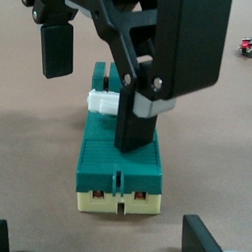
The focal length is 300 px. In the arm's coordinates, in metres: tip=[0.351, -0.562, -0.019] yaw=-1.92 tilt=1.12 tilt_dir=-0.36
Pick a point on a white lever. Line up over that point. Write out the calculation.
White lever: pixel (106, 103)
Going straight down, the gripper lands at: (95, 231)
Error right in the image ≈ 0.005 m
Error up in the image ≈ 0.039 m
Image right, in the arm's axes = (cos(yaw), sin(yaw)) = (cos(-1.92), sin(-1.92)) = (-0.342, -0.940)
Image up, in the arm's axes = (-sin(yaw), cos(yaw)) = (0.940, -0.342)
Move = error right × image right + error up × image up = 0.005 × (-0.342, -0.940) + 0.039 × (0.940, -0.342) = (0.035, -0.018) m
Target = tip + move = (0.351, -0.562) + (0.035, -0.018) = (0.386, -0.580) m
Length of the move = √(0.035² + (-0.018)²) = 0.039 m
Lined up before moving (within 0.02 m)? 0.039 ≥ 0.02, so no
